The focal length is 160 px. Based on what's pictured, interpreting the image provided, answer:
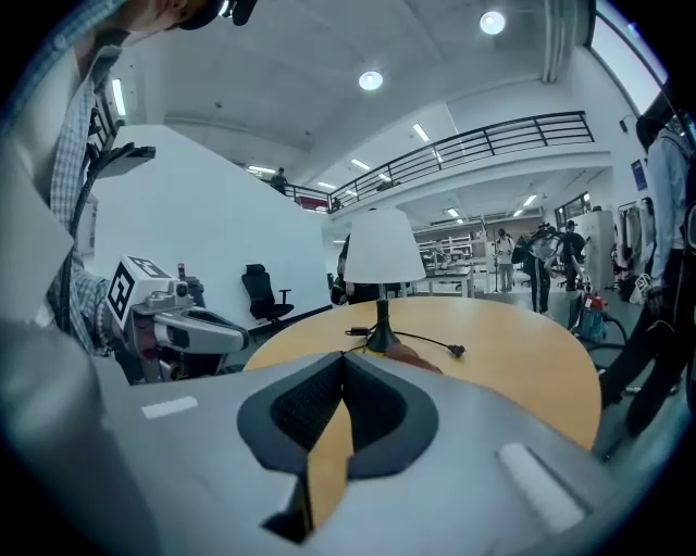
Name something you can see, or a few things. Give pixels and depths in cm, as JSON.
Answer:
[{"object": "white shade", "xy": [381, 247], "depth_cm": 34.1}]

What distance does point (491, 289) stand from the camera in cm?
304.6

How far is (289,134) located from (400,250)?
6.019 metres

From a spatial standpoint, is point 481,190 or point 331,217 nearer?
point 481,190

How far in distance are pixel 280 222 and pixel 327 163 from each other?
393.9 cm

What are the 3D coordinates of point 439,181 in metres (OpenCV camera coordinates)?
(1.946, -1.910, 2.890)

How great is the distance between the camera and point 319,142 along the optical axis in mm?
4616

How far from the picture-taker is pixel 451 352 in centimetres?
31.8

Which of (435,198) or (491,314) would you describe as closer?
(491,314)

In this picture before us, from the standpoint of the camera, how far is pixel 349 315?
0.737m

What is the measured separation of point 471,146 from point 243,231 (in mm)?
4712

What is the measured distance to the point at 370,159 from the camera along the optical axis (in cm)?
547.4

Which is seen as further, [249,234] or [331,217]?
[331,217]

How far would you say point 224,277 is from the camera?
1.928 meters

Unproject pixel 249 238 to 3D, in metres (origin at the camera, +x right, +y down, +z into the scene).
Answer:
(-1.484, -0.532, 2.262)

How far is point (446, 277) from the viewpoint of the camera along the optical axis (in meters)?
1.463

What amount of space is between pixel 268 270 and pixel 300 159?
515.2 centimetres

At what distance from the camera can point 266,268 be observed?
2.462 meters
